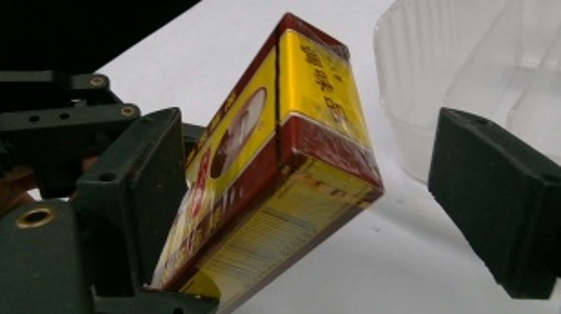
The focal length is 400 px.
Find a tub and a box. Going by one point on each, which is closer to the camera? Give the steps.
Tub: at (545, 20), depth ≈ 24.3 cm
Box: at (280, 166), depth ≈ 7.9 cm
Compare the depths: 7.9 < 24.3
Answer: box
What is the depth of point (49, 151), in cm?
14.4
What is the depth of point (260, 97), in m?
0.106
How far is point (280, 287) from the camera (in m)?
0.201
